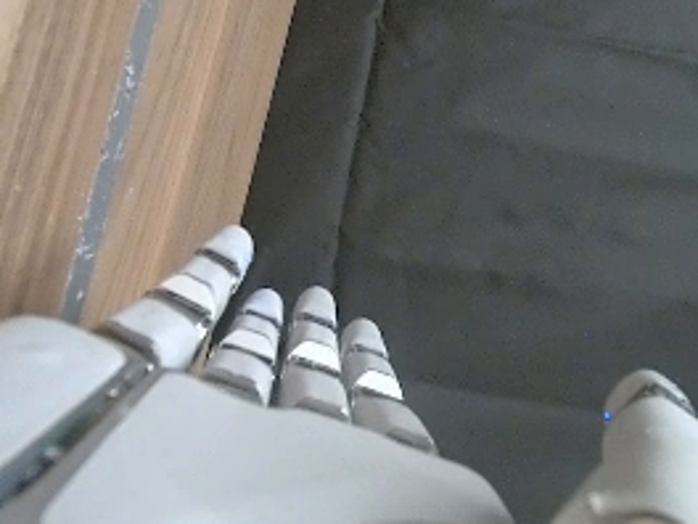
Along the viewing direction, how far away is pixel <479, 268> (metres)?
0.475 m
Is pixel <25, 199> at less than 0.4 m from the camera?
yes
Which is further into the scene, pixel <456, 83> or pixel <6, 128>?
pixel <456, 83>
